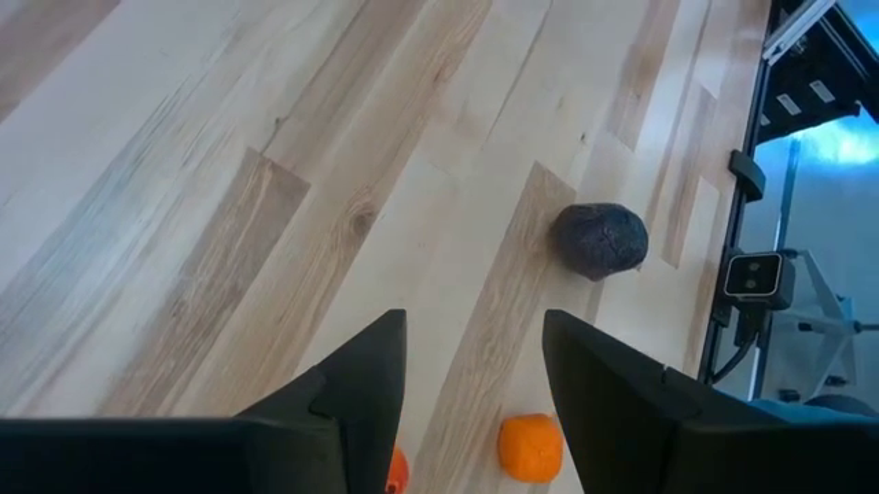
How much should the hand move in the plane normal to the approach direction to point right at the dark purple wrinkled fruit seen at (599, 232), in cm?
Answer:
It's 9.7 centimeters right and 3.6 centimeters down.
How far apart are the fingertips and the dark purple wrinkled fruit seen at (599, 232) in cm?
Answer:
Close to 22.0 centimeters.
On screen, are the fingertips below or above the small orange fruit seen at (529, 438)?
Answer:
The fingertips appear above the small orange fruit seen at (529, 438) in the 2D image.
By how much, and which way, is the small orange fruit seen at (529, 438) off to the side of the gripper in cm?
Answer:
About 4.3 centimeters right, I think.
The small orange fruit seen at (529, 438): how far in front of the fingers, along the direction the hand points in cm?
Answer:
12.2 centimeters from the fingertips.
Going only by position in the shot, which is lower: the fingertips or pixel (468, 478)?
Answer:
Pixel (468, 478) is lower in the shot.
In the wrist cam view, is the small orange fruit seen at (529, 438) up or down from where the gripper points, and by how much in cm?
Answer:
14.7 centimeters down relative to the gripper axis.
